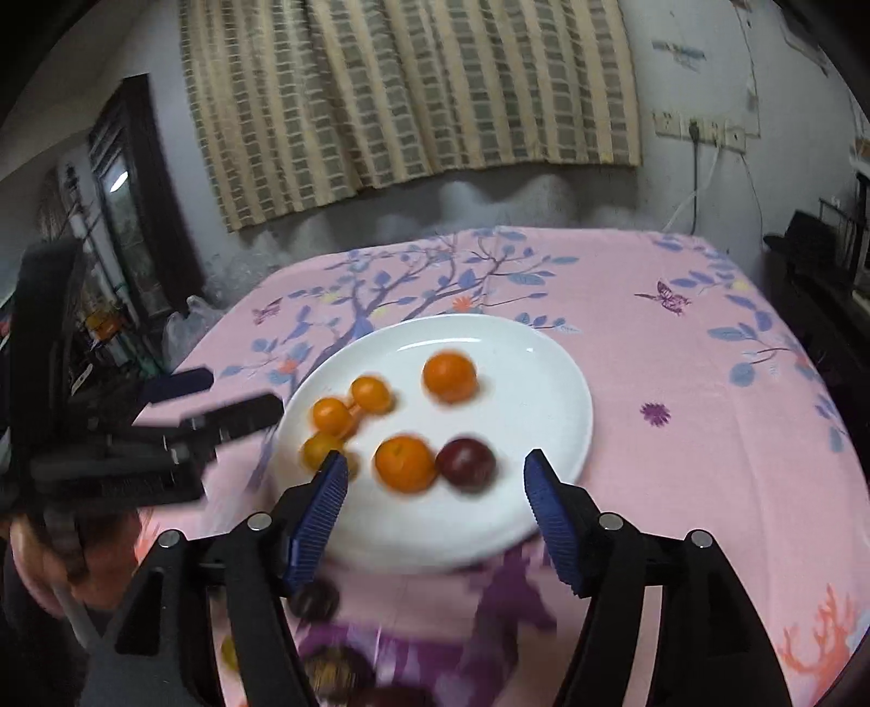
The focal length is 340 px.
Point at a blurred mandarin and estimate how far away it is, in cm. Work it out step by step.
Position in the image: (405, 463)
Endpoints: (399, 434), (409, 494)
Span in pixels = sqrt((409 - 399)^2 + (494 - 434)^2) = 61 px
Real span ≈ 4.1 cm
Distance = focal length * real span / span in pixels = 340 * 4.1 / 61 = 22.9 cm
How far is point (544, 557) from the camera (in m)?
0.174
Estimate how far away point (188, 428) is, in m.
0.101
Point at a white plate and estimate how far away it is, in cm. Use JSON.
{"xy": [560, 392], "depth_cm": 25.1}
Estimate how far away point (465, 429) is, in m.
0.264
